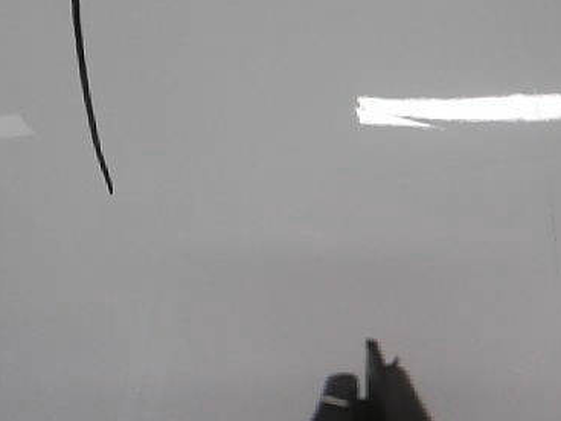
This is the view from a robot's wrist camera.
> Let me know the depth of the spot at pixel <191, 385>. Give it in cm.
approximately 37.6 cm
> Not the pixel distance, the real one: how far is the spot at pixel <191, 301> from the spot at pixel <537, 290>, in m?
approximately 0.166 m
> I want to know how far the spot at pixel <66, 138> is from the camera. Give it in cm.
approximately 37.5 cm
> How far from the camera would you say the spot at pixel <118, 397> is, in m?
approximately 0.383 m
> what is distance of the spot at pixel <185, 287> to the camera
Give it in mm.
approximately 371 mm
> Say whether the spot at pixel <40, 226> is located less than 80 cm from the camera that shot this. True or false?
true
